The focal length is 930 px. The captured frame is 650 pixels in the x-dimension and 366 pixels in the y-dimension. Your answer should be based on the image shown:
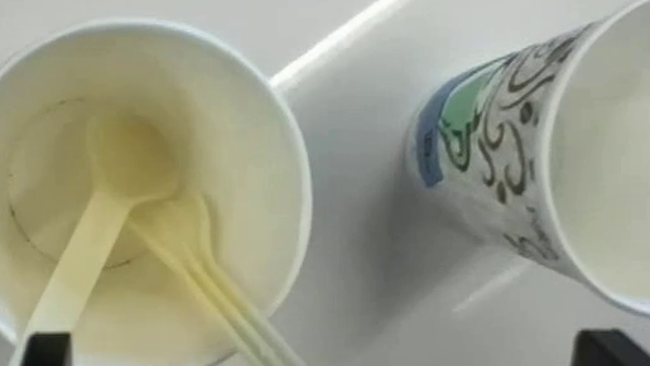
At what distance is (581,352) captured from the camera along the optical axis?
0.17 m

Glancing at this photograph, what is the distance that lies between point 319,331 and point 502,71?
11.8 cm

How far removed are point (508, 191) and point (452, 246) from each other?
97 millimetres

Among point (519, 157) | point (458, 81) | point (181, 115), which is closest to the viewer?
point (519, 157)

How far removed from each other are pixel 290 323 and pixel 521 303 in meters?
0.09

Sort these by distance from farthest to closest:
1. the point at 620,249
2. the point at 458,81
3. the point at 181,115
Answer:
the point at 458,81, the point at 620,249, the point at 181,115

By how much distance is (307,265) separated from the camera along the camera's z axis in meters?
0.35

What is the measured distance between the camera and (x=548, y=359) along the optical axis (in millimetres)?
386

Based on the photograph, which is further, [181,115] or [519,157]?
[181,115]

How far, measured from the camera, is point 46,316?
0.22 metres

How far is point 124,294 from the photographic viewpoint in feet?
0.90

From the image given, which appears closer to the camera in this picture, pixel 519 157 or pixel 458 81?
pixel 519 157

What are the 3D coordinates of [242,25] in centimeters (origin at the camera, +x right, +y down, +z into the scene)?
(-3.0, -5.6, 33.6)

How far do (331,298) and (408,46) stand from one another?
0.10 m

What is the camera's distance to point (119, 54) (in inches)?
9.49

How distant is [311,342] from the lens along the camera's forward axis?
35.2cm

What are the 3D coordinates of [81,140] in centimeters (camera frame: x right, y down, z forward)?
(-8.3, -1.5, 30.9)

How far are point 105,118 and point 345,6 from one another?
98mm

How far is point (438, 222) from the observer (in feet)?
1.20

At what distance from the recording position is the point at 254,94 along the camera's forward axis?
0.23 meters

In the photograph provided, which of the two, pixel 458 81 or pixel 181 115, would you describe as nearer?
pixel 181 115

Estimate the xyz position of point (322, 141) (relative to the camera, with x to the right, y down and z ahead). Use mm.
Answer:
(-2, -15, 348)

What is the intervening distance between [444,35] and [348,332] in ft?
0.38
